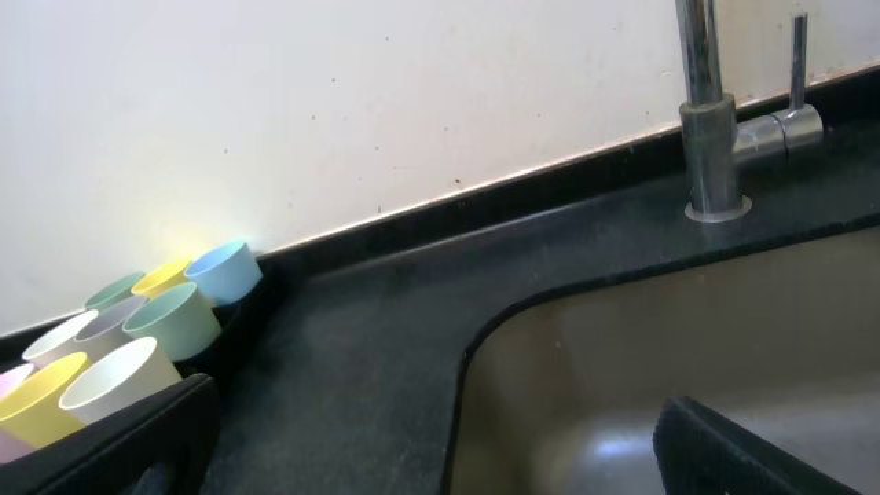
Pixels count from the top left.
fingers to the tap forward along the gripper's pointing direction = 27 cm.
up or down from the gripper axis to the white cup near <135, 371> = Down.
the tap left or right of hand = Right.
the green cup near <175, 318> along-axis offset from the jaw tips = 27 cm.
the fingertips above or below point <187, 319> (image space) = Below.
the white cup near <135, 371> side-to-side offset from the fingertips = Left 24 cm.
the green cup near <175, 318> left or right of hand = Left.
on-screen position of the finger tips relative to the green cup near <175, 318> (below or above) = Below.
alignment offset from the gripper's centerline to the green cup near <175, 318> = Left 26 cm / down 18 cm.
